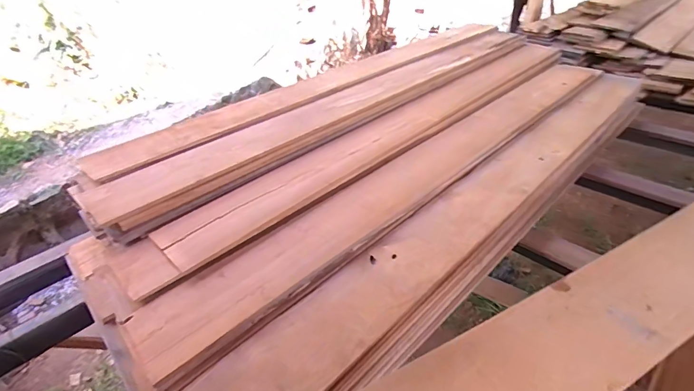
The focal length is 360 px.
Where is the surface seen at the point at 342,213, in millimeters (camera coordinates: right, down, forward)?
(-13, 52, 1019)

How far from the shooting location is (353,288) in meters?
0.830

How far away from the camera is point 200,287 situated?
2.735ft

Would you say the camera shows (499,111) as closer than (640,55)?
Yes

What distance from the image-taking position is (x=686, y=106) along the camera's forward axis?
181.6 cm

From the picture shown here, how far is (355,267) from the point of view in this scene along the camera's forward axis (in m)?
0.880

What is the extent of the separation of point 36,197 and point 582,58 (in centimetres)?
332.7

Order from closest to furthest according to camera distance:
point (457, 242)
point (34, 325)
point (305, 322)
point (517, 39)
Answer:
point (305, 322) → point (457, 242) → point (34, 325) → point (517, 39)

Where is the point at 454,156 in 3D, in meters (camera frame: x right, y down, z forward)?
(0.367, -0.134, 1.239)

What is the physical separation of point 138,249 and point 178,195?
176 millimetres

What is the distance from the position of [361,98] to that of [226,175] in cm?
66.3

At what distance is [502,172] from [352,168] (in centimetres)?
50.5

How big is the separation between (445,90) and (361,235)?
98.2 cm

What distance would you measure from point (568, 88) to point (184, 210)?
1.675 meters

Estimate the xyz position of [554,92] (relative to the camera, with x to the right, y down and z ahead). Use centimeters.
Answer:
(92.3, -45.5, 160.6)

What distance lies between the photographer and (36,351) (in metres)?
1.121

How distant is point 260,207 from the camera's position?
40.19 inches

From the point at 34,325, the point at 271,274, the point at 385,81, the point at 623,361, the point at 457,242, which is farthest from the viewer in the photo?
the point at 385,81

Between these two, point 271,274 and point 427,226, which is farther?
point 427,226

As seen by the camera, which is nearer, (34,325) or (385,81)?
(34,325)

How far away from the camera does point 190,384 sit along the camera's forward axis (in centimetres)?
67.8

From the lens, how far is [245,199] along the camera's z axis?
1049 mm

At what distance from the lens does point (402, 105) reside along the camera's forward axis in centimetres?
149.5
